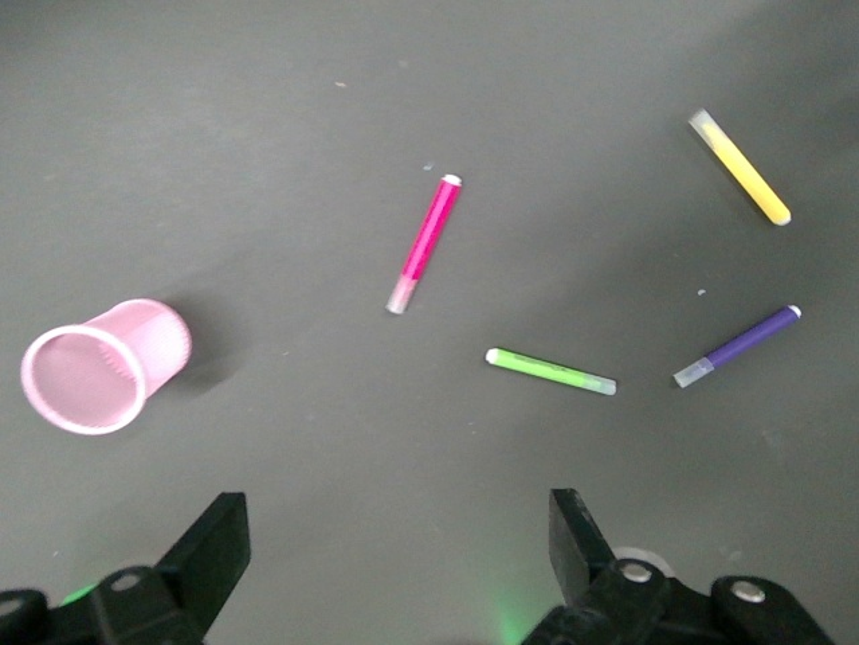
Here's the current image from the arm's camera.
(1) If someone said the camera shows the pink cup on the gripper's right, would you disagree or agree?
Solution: disagree
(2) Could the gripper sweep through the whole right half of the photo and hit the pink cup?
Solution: no
